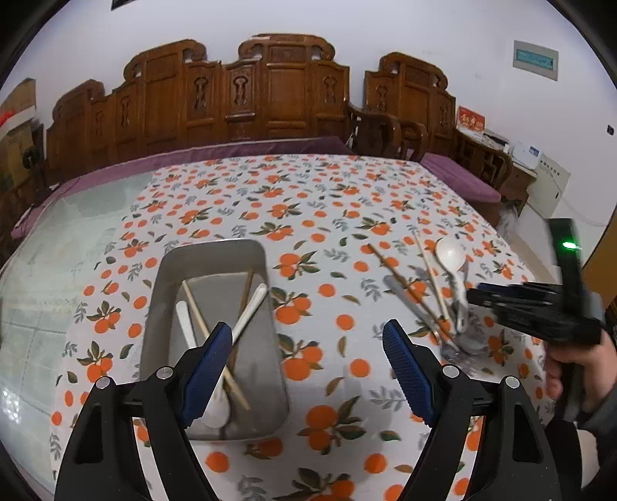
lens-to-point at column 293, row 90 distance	102.5 cm
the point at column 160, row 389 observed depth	6.0 cm
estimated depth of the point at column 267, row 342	23.3 cm
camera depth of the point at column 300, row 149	100.5 cm
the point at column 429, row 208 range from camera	47.4 cm
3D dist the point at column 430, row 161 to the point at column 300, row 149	68.9 cm
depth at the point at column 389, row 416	18.1 cm
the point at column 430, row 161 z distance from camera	106.4 cm
